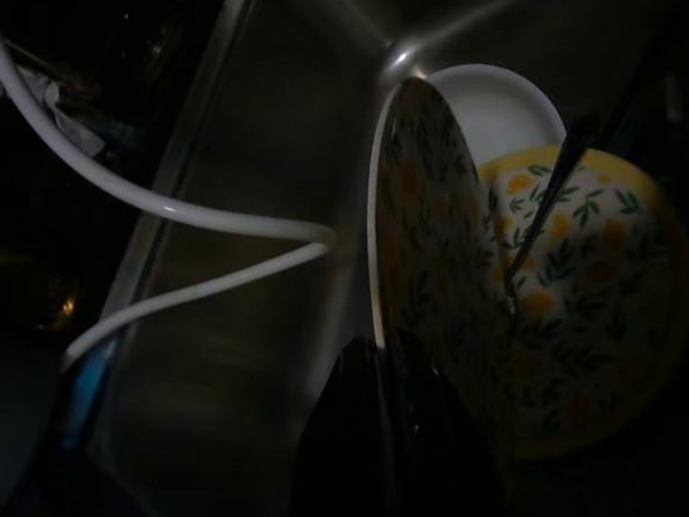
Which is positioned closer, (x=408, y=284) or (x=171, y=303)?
(x=408, y=284)

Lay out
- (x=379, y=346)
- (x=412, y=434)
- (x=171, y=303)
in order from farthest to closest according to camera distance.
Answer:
(x=171, y=303)
(x=379, y=346)
(x=412, y=434)

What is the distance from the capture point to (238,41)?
1.318 feet

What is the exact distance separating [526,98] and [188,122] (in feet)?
0.875

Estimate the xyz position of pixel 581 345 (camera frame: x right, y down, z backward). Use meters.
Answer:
(0.127, 0.047, -0.250)

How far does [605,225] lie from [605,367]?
77 millimetres

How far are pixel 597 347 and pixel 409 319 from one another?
166 millimetres

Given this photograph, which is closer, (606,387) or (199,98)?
(606,387)

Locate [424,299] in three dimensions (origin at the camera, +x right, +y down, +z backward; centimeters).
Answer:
(2.5, 1.3, -14.6)

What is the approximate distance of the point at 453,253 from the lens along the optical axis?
0.181 meters

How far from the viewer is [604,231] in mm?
257

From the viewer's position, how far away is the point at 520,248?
0.911 ft

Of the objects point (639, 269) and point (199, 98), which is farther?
point (199, 98)

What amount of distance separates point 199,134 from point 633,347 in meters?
0.338

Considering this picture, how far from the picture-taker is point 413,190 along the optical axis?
159 mm

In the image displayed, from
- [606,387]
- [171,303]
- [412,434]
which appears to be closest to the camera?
[412,434]

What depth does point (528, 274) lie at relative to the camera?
274 mm

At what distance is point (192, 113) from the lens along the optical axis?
0.395m

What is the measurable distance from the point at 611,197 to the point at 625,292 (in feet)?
0.176

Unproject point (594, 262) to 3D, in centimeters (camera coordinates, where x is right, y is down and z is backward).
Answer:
(13.7, 0.2, -25.7)

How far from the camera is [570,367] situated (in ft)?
0.821

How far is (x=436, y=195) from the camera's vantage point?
0.177 m

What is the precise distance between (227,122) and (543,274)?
0.908ft
